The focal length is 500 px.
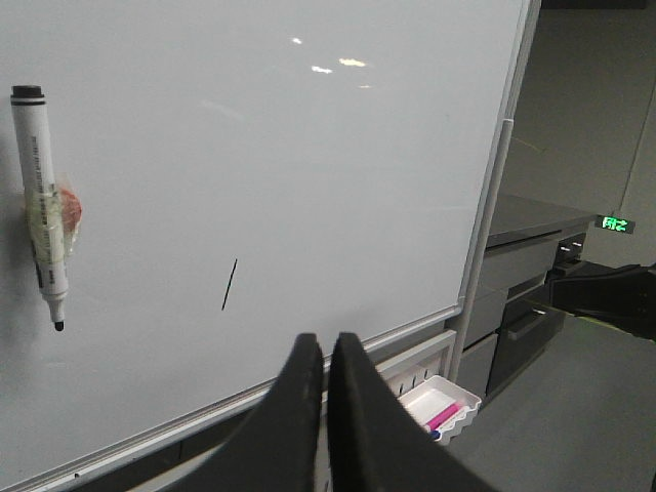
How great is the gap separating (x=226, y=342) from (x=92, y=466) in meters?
0.126

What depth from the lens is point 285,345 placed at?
1.616 feet

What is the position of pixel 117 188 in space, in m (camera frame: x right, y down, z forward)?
(-0.133, -0.024, 0.319)

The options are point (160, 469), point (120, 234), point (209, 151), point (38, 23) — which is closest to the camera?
point (38, 23)

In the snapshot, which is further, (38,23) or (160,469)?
(160,469)

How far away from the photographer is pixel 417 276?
0.682m

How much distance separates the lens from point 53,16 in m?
0.267

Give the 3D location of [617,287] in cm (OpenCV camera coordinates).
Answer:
(20.7, 4.4, 36.5)

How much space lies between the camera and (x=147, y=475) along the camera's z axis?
1.336ft

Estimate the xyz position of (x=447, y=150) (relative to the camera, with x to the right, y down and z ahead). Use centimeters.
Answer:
(15.4, -9.8, 65.5)

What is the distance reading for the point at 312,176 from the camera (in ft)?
1.514

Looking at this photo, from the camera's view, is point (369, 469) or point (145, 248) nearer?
point (369, 469)

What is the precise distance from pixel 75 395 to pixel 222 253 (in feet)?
0.453

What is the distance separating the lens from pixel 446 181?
0.676m

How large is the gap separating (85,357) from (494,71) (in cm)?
61.4

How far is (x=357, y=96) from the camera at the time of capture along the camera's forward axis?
19.01 inches

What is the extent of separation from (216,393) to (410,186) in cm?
32.0

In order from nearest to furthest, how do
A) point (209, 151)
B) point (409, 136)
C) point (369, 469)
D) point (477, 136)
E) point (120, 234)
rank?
point (369, 469) < point (120, 234) < point (209, 151) < point (409, 136) < point (477, 136)

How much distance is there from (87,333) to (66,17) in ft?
0.622

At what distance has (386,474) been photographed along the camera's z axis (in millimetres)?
64

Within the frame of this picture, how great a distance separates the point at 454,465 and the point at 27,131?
26.1cm

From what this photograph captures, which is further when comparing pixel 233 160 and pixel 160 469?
pixel 160 469

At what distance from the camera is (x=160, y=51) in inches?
12.51
